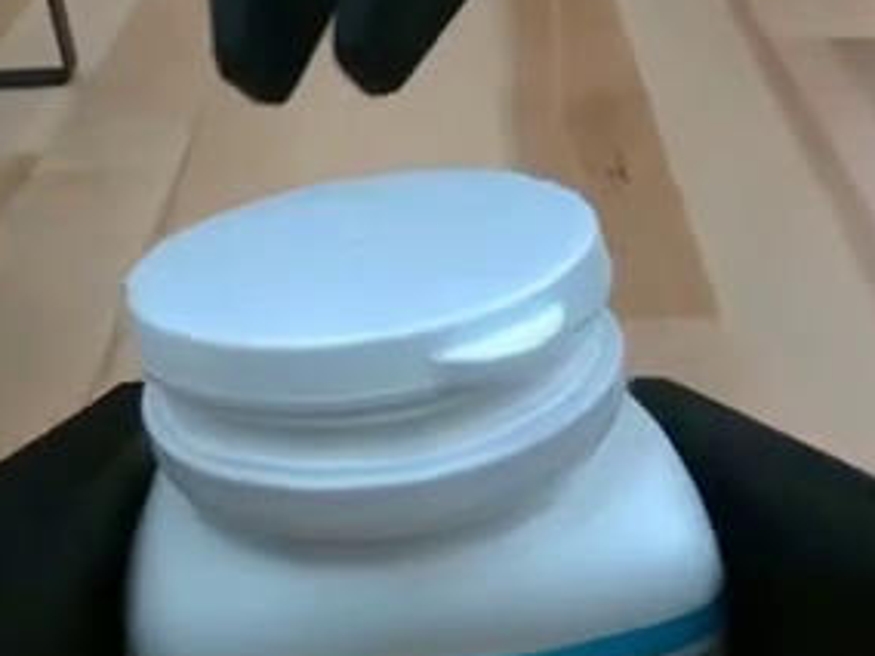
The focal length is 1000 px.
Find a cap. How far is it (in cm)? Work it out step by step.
Position in the image: (368, 287)
Opposite edges: (134, 324), (607, 259)
Apparent size = √((607 - 134)² + (324 - 259)²) = 477 px
Actual size ≈ 3.6 cm
Distance from the camera = focal length · actual size / apparent size = 1000 · 3.6 / 477 = 7.5 cm
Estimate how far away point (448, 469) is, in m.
0.069
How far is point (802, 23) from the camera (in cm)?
32.6
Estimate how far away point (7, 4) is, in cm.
39.9
